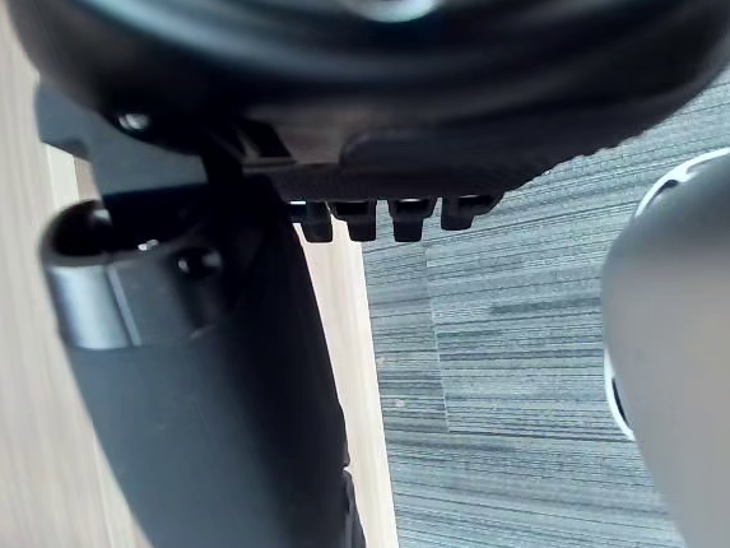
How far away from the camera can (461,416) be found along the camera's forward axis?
59.5cm

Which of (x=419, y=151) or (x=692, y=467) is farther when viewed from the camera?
(x=692, y=467)

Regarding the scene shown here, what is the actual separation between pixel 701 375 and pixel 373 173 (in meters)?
0.084

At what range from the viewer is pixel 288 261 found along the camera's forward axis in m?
0.063

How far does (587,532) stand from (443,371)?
29.1 centimetres

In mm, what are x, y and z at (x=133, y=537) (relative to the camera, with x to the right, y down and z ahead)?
(-178, 203, 285)

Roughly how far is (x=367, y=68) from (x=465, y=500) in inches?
27.25

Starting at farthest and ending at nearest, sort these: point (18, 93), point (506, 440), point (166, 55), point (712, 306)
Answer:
point (506, 440)
point (18, 93)
point (712, 306)
point (166, 55)

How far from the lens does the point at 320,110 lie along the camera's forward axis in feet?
0.155

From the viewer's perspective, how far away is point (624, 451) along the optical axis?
0.497m

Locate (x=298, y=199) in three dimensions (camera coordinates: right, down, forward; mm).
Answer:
(-13, -15, 78)

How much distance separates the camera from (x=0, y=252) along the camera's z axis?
12.00 inches

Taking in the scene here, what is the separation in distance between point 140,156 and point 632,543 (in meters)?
0.701

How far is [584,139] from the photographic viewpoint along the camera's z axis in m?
0.054

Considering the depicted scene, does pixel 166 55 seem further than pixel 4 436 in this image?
No

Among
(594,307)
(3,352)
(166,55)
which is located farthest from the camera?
(594,307)

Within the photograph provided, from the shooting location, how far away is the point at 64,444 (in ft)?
0.909

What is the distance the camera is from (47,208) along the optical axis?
267mm

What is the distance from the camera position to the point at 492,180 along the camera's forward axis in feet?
0.232

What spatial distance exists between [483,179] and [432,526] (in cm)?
71.3

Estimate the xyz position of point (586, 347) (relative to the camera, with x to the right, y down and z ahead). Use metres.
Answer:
(0.301, 0.099, 0.515)

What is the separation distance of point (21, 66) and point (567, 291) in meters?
0.604

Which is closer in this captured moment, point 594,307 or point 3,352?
point 3,352
